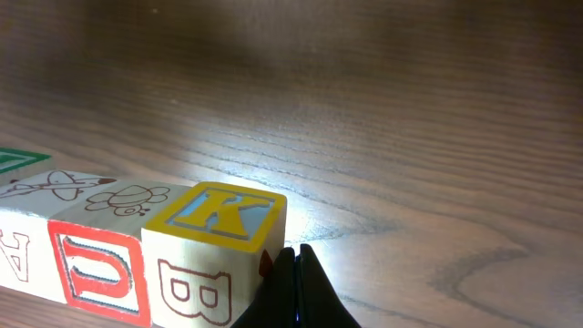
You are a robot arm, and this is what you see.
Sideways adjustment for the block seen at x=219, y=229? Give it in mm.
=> 19 to the left
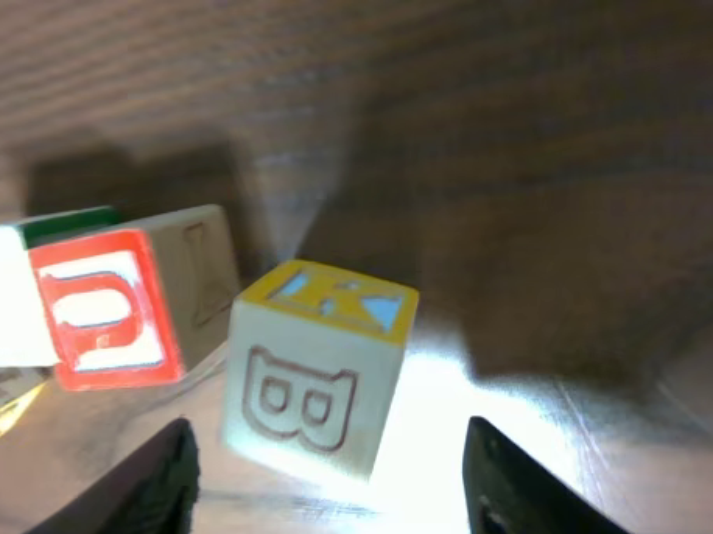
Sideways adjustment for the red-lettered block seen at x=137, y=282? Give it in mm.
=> 33 to the left
